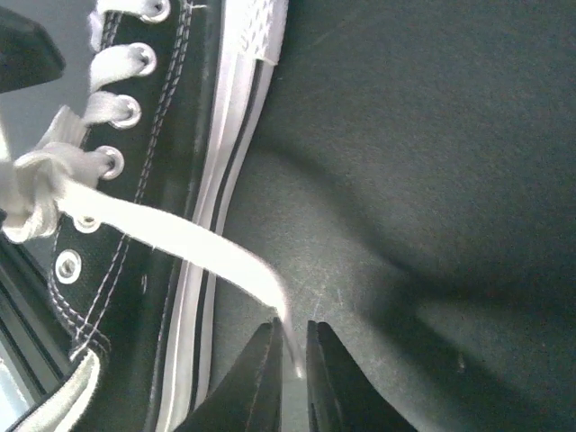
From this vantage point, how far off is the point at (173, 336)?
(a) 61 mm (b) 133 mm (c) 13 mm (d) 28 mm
b
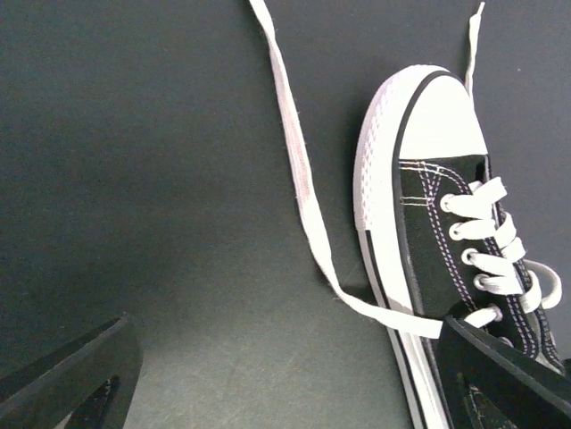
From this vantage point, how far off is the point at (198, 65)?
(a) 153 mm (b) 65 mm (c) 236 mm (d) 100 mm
a
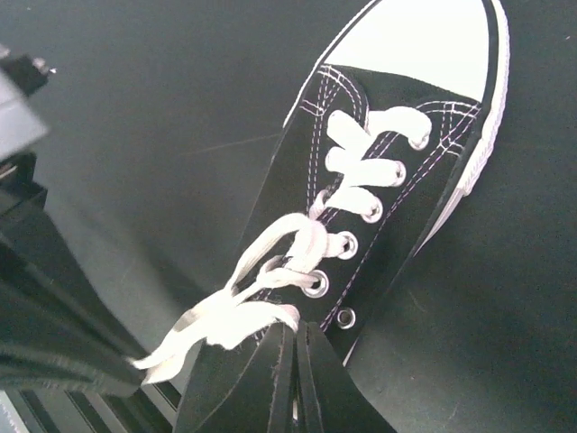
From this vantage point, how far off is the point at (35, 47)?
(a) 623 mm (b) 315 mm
b
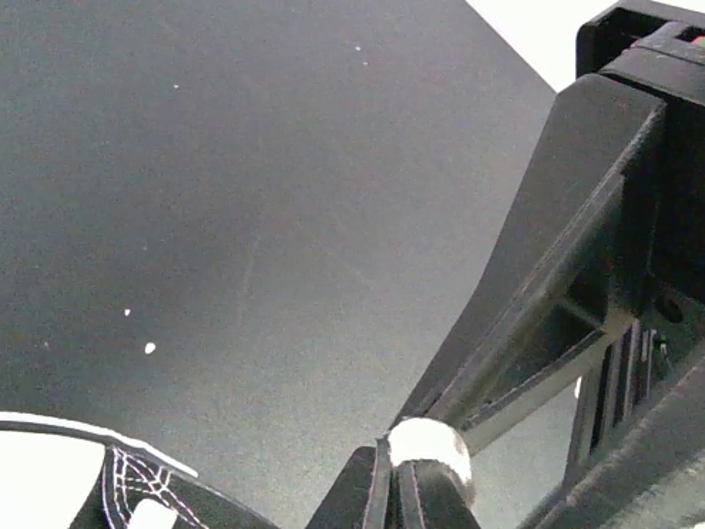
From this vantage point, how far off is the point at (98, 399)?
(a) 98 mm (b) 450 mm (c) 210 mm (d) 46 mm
c
